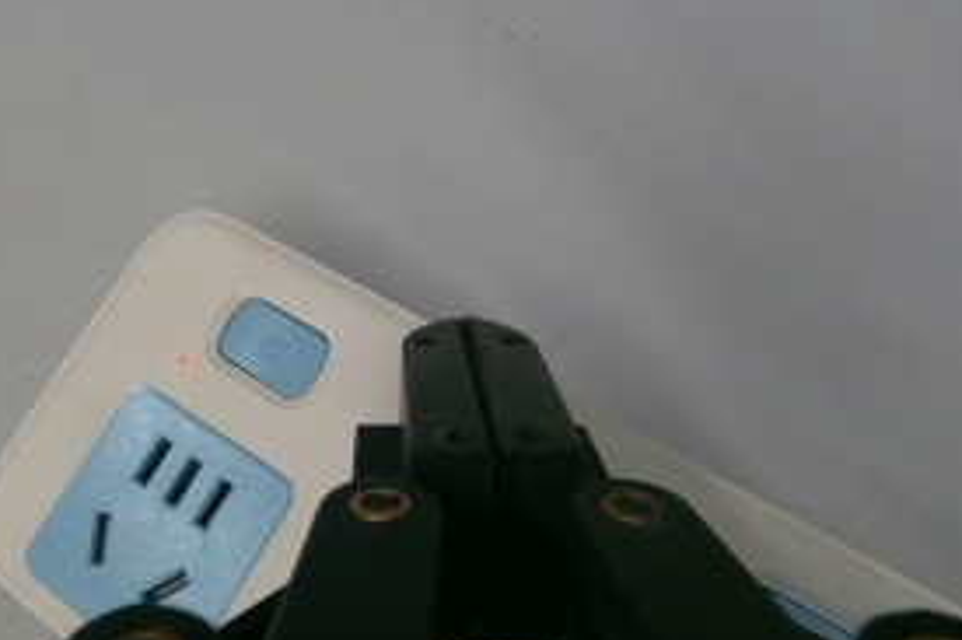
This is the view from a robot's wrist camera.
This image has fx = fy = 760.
> Because of the blue power button near (274, 347), which side of the frame is the risky lane, left or right? Format: JSON
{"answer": "left"}
> Which half of a mirrored copy of this photo contains the power strip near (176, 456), right or left? Format: JSON
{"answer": "right"}
> Hit the power strip sideways toward the nearest side edge of the frame. Which way is that, left or right? Format: JSON
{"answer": "left"}
